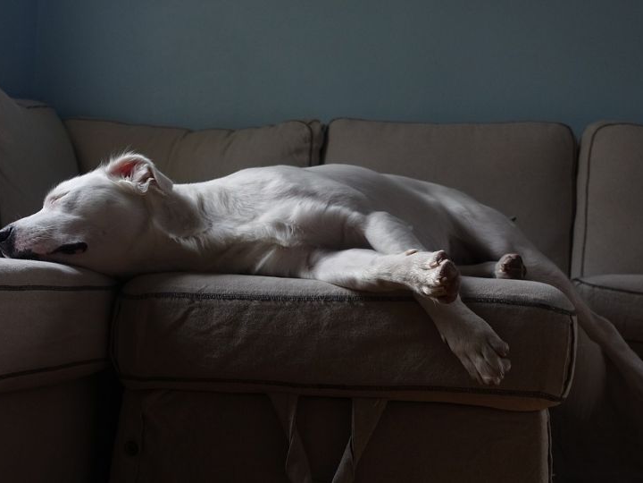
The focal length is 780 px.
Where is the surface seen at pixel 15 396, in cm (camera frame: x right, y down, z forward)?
(-58, 29, 146)

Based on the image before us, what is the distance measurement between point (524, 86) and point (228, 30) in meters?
1.26

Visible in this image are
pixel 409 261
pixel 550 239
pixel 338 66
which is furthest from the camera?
pixel 338 66

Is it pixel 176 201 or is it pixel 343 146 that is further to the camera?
pixel 343 146

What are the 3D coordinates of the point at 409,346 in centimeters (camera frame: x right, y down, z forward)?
(16, 19, 139)

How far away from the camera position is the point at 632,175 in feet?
8.70

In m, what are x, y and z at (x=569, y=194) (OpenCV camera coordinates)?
(0.87, -0.16, 2.74)

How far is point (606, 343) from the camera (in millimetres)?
1979

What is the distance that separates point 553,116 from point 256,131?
116cm

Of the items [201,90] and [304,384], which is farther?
[201,90]

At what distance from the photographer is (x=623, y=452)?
2016 millimetres

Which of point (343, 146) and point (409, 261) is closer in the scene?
point (409, 261)

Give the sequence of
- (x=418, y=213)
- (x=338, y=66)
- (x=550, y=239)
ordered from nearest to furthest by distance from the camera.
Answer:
1. (x=418, y=213)
2. (x=550, y=239)
3. (x=338, y=66)

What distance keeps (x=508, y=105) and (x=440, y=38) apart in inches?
15.0

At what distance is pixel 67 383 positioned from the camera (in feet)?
5.29

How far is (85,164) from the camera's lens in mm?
3027

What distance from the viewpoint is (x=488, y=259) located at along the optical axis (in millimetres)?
2232

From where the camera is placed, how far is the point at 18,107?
8.64 ft

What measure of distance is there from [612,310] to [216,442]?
116 cm

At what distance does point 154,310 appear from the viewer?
1.56 m

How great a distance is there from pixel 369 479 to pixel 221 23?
2408mm

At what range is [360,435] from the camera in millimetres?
1415

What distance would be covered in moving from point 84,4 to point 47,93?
43 cm
